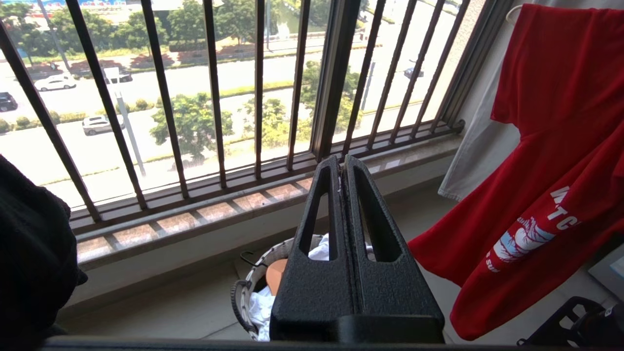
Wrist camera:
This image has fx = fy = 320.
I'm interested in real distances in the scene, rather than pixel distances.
1. How distant is the point at (220, 336) from the point at (374, 105)? A rough figure will do. Spell it out.
one hundred one centimetres
2. Answer this for the image: the point at (362, 25) closer to the camera than the point at (374, 105)? (yes/no)
yes
3. How far is the point at (220, 336) from me, looking through this camera? A rough figure will do. Spell it out.
one hundred five centimetres
